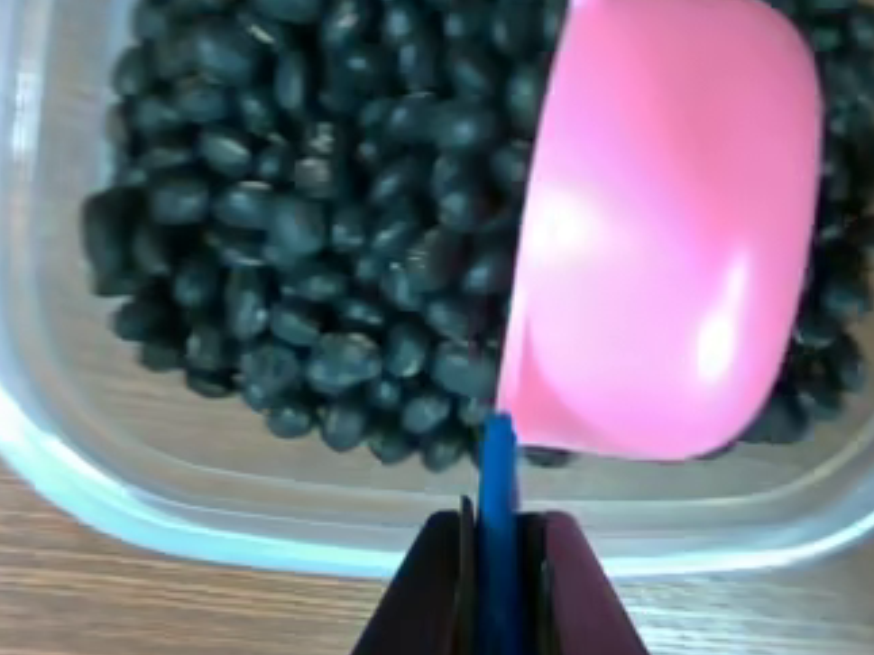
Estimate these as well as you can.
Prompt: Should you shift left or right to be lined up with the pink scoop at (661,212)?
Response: Right

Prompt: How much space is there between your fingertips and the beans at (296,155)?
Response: 0.072 m

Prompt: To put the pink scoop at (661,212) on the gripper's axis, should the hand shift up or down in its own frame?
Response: Up

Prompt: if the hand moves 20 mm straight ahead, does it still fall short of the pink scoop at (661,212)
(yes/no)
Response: Yes

